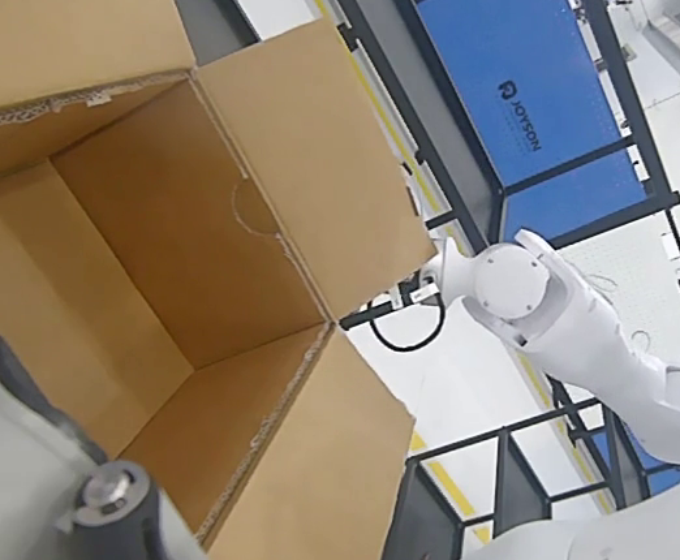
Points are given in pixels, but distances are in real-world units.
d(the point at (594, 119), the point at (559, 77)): 0.27 metres
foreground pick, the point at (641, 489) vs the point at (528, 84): the point at (641, 489)
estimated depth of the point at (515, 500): 1.69 metres
